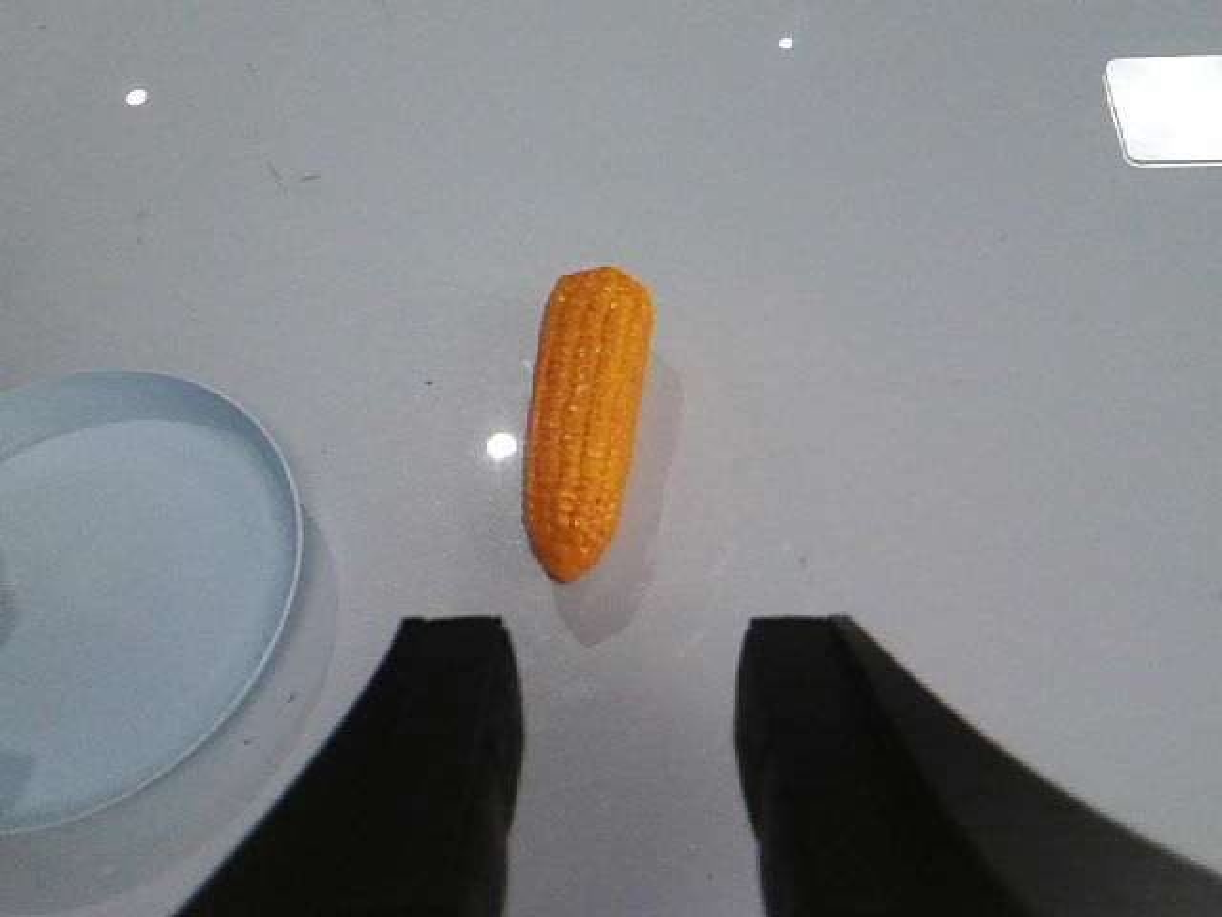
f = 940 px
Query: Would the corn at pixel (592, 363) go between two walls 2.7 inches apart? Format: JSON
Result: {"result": true}
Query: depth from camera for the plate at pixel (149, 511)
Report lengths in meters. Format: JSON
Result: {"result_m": 0.408}
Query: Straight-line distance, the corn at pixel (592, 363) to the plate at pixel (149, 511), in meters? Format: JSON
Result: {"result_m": 0.204}
